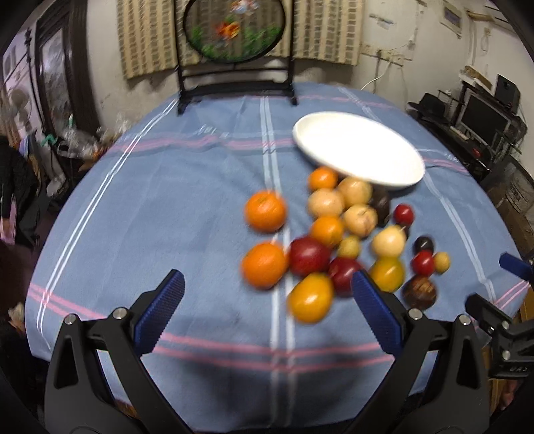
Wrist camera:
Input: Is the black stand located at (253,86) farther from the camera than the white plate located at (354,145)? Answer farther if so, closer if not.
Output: farther
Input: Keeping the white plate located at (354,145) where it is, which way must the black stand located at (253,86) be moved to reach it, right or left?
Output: right
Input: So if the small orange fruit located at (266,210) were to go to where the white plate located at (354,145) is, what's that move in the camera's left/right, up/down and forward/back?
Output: right: 17.7 centimeters; up: 13.2 centimeters; forward: 15.6 centimeters
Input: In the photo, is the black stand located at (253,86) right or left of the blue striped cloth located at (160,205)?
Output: right
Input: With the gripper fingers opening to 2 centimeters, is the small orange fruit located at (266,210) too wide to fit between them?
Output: yes
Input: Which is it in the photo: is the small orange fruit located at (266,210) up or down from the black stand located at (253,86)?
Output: down
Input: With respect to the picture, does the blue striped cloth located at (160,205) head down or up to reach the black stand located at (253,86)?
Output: up
